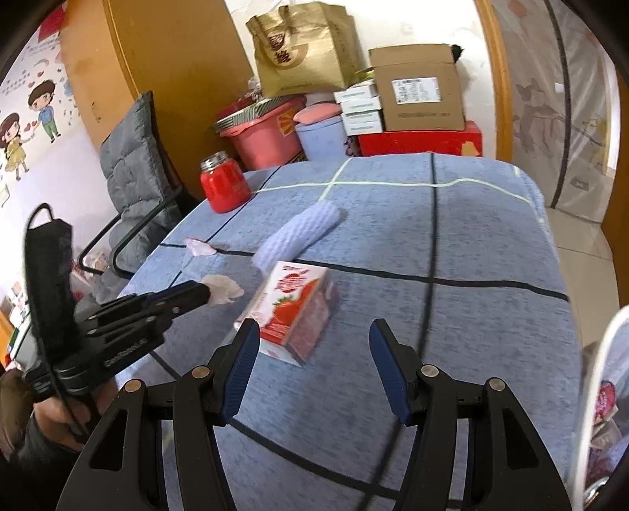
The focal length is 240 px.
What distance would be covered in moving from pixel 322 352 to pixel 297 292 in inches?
1.91

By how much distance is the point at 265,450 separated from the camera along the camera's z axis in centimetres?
12.3

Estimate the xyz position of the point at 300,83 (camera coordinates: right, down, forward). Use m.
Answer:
(-0.038, -0.552, 0.589)

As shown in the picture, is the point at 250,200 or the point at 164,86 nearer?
the point at 250,200

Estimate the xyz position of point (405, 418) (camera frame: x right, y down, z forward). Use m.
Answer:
(0.029, 0.049, 0.061)

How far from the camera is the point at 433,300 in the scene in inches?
6.74

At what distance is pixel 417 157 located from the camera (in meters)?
0.355

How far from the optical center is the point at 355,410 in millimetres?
133

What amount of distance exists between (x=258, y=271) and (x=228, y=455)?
0.188 m

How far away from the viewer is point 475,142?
1.713ft

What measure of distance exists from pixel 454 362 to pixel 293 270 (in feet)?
0.457

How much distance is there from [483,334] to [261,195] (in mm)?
388

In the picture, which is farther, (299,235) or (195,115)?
(195,115)

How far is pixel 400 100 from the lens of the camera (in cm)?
53.6

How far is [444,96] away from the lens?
0.471m

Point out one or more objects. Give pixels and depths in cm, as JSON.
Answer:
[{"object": "wad", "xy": [223, 289], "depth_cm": 21.0}, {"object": "carton", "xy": [298, 310], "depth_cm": 16.4}]

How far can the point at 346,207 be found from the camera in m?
0.301

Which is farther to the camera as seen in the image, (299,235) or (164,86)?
(164,86)
